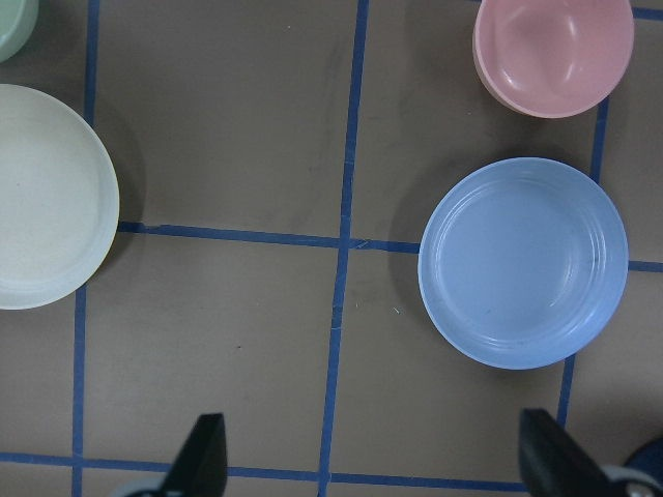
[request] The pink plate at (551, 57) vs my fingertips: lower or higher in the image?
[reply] higher
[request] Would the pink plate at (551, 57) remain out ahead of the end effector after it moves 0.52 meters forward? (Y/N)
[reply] N
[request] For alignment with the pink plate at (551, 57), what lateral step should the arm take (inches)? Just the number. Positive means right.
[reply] 7.6
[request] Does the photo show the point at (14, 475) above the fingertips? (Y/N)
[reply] N
